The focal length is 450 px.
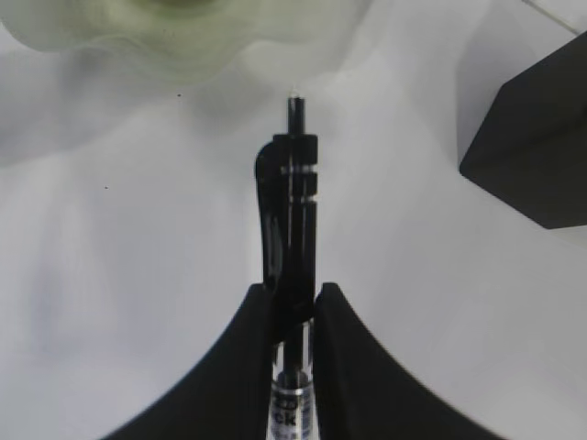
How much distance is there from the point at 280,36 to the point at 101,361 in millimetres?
215

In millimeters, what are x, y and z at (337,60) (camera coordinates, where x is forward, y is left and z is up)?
(288, -27, 91)

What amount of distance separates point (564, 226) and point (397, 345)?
126 millimetres

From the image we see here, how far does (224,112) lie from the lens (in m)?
0.273

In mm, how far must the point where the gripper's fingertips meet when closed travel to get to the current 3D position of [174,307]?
150

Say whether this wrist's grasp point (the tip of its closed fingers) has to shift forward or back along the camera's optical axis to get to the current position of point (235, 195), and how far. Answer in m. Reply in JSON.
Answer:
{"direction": "forward", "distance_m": 0.146}

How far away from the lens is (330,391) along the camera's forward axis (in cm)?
8.7

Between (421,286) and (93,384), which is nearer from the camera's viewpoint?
(93,384)

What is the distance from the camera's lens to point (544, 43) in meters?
0.309

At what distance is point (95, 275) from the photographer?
0.248 m

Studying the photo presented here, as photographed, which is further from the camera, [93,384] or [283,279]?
[93,384]

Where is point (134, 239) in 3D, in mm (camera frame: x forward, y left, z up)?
(255, 91, -21)

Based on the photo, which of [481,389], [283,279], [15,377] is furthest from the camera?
[481,389]

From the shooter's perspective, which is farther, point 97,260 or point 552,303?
point 552,303

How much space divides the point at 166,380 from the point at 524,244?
231 millimetres

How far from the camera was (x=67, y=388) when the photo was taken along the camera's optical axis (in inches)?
9.36

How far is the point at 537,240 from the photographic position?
0.291 meters

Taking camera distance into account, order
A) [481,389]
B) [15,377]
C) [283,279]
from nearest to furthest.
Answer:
1. [283,279]
2. [15,377]
3. [481,389]

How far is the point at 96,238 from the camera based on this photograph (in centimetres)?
25.2

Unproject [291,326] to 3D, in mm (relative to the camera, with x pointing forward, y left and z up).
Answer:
(112, 1, -31)

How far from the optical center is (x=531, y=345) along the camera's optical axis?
281 millimetres

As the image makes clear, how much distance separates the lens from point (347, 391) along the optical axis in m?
0.071

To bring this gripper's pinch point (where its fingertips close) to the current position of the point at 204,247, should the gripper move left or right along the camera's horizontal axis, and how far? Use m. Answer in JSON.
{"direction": "left", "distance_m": 0.051}

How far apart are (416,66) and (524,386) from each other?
210mm

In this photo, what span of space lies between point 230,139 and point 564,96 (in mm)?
176

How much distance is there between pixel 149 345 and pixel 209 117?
134 mm

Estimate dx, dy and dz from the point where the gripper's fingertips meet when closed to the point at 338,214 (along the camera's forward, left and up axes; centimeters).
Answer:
(15.4, -2.8, 1.8)
